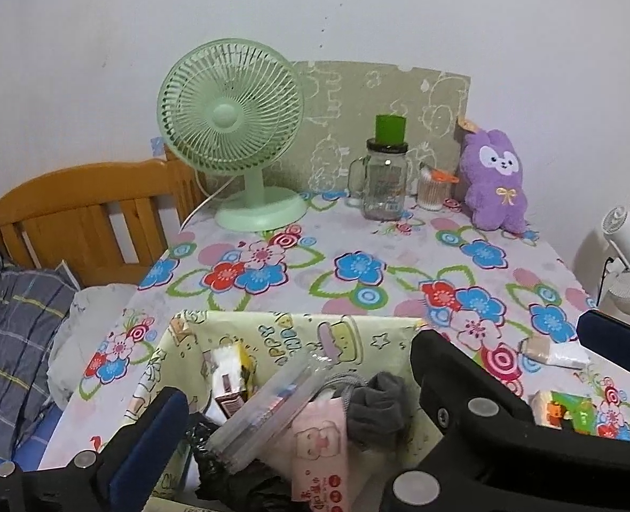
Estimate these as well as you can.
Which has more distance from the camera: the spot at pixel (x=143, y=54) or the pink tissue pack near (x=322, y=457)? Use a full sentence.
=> In this photo, of the pink tissue pack near (x=322, y=457) and the spot at pixel (x=143, y=54), the more distant one is the spot at pixel (x=143, y=54).
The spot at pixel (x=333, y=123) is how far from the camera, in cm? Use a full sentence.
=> Looking through the camera, the spot at pixel (x=333, y=123) is about 63.7 cm away.
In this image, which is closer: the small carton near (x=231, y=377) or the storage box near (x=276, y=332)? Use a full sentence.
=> Between the small carton near (x=231, y=377) and the storage box near (x=276, y=332), the one that comes first in depth is the small carton.
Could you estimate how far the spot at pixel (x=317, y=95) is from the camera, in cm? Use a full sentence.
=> Looking through the camera, the spot at pixel (x=317, y=95) is about 60.8 cm away.
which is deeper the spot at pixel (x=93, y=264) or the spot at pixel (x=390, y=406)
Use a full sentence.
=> Depth comparison of the spot at pixel (x=93, y=264) and the spot at pixel (x=390, y=406): the farther is the spot at pixel (x=93, y=264).
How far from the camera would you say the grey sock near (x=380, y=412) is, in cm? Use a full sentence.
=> The distance from the camera to the grey sock near (x=380, y=412) comes out to 19.7 cm.
